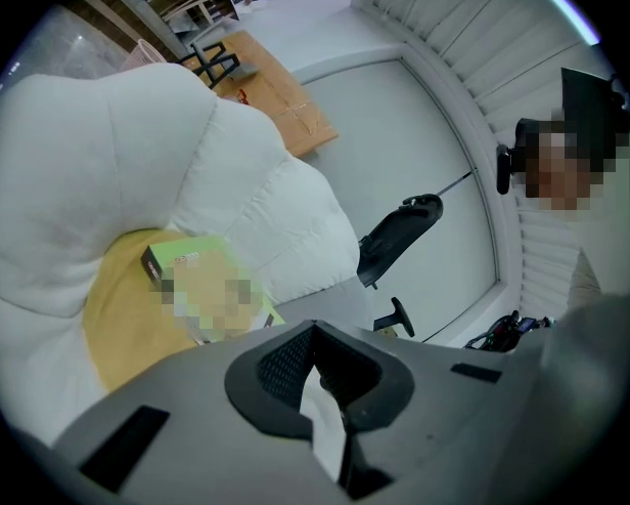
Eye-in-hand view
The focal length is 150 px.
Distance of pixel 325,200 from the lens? 418 millimeters
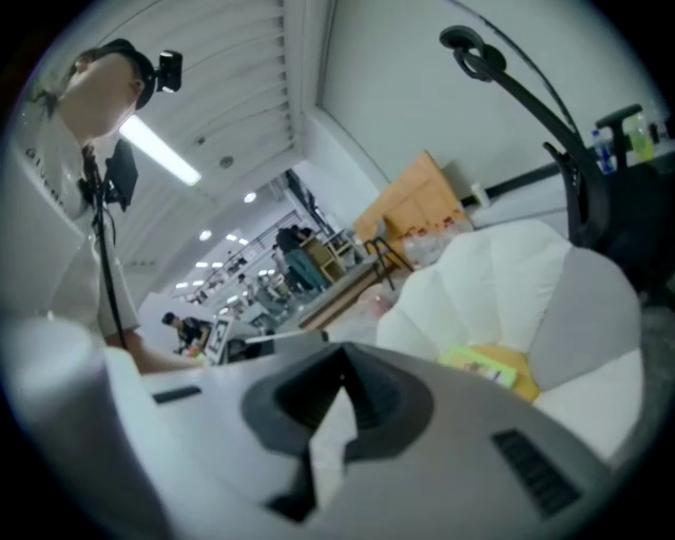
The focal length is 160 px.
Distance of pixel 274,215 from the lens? 6107 millimeters
